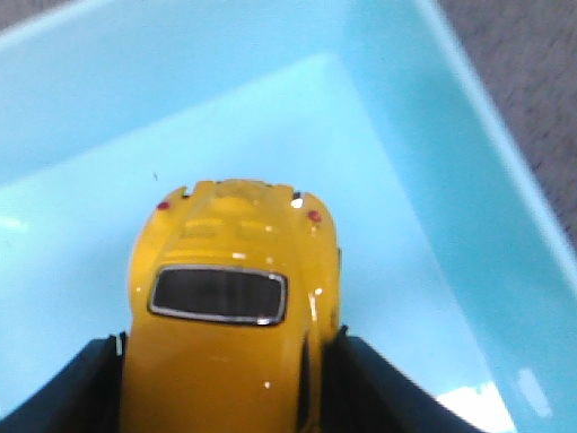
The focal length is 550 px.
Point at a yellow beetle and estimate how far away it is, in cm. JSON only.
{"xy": [235, 285], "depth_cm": 10.7}
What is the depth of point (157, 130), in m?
0.281
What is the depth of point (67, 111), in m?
0.241
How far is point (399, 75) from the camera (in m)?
0.203
